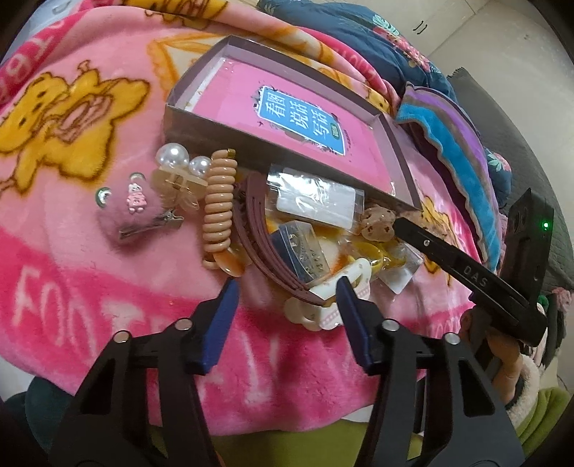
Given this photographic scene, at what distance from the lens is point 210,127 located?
143 mm

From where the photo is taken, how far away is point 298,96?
0.29 metres

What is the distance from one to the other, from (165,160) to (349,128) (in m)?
0.29

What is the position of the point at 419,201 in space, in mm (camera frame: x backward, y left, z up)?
(-258, -179, 37)

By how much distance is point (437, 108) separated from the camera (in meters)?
0.33

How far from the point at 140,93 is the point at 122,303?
20.9cm

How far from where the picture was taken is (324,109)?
0.30 metres

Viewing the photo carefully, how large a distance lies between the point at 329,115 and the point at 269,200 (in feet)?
0.69

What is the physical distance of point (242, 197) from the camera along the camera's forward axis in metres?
0.15

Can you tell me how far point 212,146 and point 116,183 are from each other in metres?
0.08

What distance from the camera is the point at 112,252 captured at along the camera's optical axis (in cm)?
10.2

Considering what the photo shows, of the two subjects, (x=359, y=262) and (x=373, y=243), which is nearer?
(x=359, y=262)

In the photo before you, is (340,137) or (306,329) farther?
(340,137)

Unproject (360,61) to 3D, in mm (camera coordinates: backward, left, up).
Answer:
(-429, -190, 434)

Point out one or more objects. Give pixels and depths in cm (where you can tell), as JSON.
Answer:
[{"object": "pearl clip", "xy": [176, 158], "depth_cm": 12.5}, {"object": "pink heart clip", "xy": [133, 212], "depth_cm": 9.9}, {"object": "maroon headband", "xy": [258, 248], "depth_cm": 13.2}, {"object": "coiled hair tie", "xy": [217, 201]}, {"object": "shallow grey box", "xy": [201, 122], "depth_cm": 13.9}]

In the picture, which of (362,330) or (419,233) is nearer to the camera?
(362,330)

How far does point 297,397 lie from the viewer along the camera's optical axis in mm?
127

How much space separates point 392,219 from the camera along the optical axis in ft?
0.59
